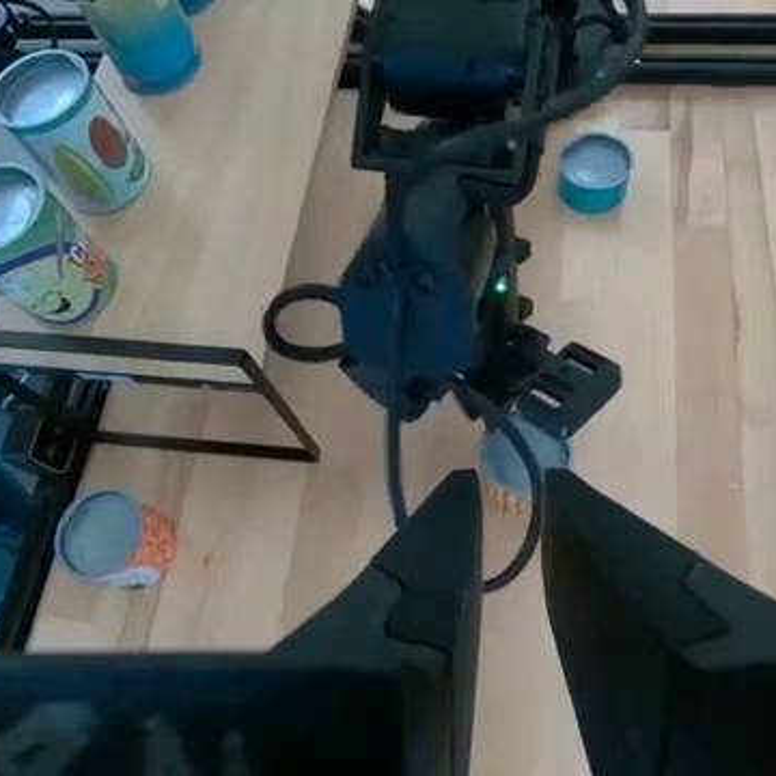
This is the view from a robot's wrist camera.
**Judging by the image, how wide do you think the small can at (117, 537) is?
a: 55 cm b: 15 cm c: 8 cm d: 29 cm**
c: 8 cm

**Along the viewing direction, how far away is the small can at (117, 537)?
a: 49 cm b: 96 cm**
a: 49 cm

